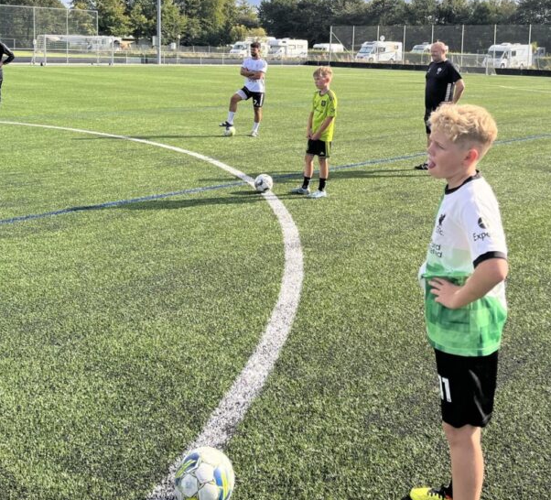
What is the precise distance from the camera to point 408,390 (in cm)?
358

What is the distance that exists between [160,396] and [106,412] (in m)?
0.30

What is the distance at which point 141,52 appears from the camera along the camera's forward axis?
2453 inches

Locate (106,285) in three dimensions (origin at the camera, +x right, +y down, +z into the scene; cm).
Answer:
(-134, 28, 506)

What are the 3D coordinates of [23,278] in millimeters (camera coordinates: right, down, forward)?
(-2034, 233, 5149)

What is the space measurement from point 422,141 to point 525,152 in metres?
2.17

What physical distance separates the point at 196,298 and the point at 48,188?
434 cm

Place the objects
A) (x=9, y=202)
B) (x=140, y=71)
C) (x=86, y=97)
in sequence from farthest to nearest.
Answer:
(x=140, y=71) → (x=86, y=97) → (x=9, y=202)

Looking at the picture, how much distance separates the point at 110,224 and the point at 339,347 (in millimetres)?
3491

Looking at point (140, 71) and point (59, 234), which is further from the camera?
point (140, 71)

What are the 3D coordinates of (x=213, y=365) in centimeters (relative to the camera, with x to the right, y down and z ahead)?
(-37, 70, 383)

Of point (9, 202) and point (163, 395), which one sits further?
point (9, 202)

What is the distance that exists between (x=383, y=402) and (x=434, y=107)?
7.57 meters

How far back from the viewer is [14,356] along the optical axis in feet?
12.8

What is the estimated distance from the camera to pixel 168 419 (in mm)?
3268

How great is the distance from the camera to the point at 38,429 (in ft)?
10.4

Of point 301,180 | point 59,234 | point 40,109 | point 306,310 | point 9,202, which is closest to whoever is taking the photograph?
point 306,310

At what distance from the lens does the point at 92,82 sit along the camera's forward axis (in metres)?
27.9

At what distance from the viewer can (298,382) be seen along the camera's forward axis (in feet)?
12.0

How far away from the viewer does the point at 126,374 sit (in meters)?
3.69

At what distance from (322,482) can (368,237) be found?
3942mm

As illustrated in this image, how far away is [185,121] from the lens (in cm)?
1531

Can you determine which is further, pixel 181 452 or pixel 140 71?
pixel 140 71
